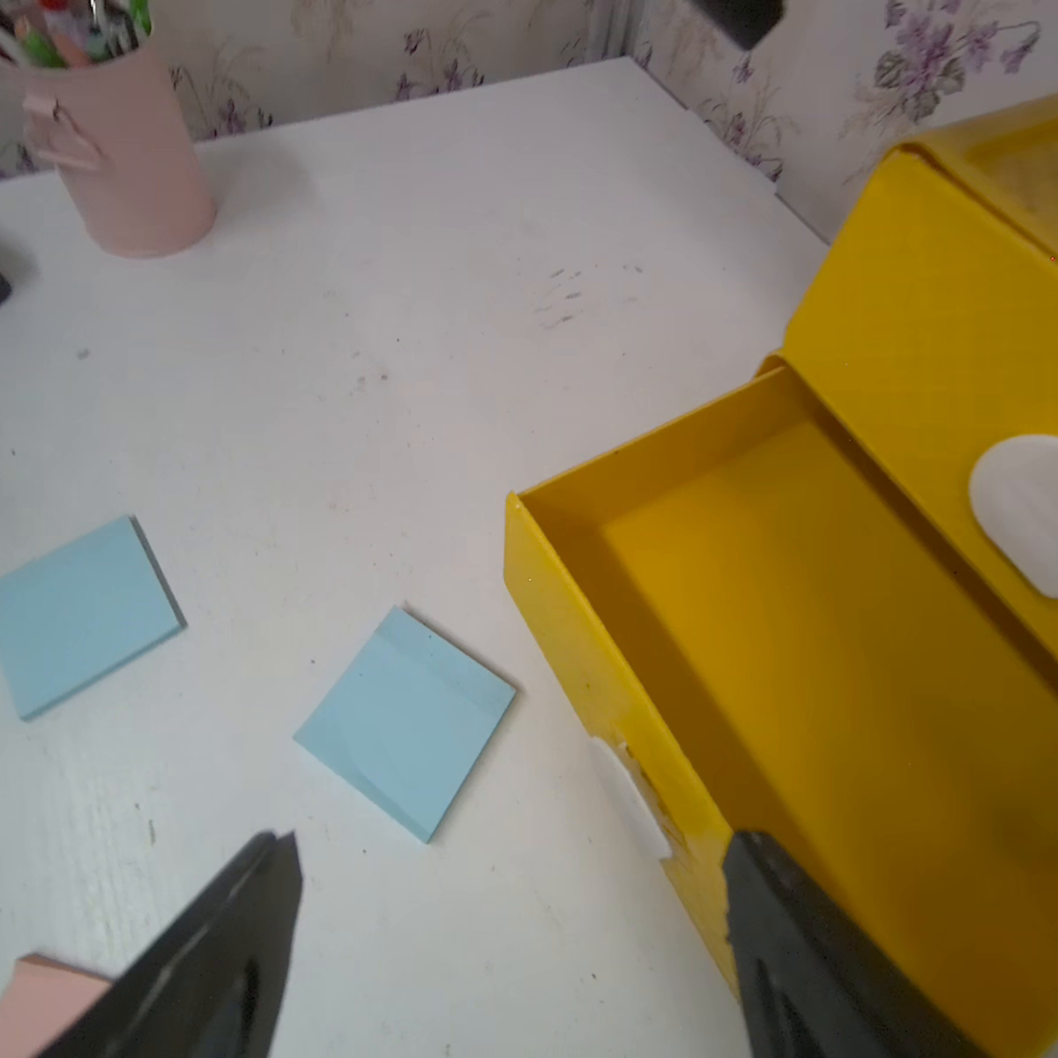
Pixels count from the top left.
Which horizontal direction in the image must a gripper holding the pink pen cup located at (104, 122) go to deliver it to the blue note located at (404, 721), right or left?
Right.

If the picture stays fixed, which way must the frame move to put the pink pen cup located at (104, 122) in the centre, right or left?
Left.

